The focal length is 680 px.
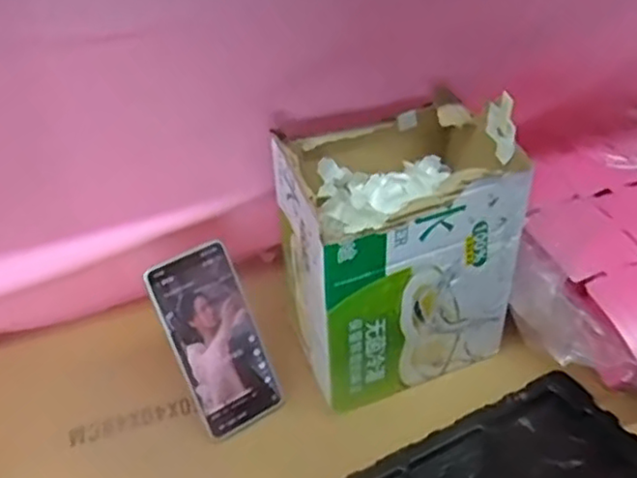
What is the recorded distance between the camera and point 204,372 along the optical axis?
60.2 centimetres

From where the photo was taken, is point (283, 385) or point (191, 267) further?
point (283, 385)

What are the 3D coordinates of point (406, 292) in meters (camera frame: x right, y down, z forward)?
(0.073, 0.045, 0.569)

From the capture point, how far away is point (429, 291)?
1.899 feet

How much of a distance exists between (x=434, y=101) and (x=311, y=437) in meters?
0.350

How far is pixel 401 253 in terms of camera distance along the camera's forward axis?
539 millimetres

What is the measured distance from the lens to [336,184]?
2.096 feet

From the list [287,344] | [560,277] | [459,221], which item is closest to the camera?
[459,221]

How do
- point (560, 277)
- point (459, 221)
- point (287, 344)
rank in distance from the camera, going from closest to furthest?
point (459, 221) < point (560, 277) < point (287, 344)

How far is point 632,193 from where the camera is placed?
723 millimetres

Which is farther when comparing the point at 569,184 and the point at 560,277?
the point at 569,184

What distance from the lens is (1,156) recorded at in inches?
25.10

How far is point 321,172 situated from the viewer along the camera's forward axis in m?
0.633

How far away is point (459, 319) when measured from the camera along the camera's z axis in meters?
0.620

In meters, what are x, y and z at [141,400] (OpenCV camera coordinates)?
(-0.210, 0.191, 0.801)

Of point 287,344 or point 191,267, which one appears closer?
point 191,267

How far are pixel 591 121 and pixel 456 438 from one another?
41.5cm

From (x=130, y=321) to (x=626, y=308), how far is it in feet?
1.761

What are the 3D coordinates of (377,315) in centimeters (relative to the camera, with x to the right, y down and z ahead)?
(4.9, 6.4, 56.8)

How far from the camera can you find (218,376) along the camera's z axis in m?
0.610

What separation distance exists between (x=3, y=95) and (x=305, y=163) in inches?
11.17

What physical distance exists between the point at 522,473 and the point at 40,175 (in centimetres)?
52.2

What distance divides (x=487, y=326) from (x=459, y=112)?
0.662 ft
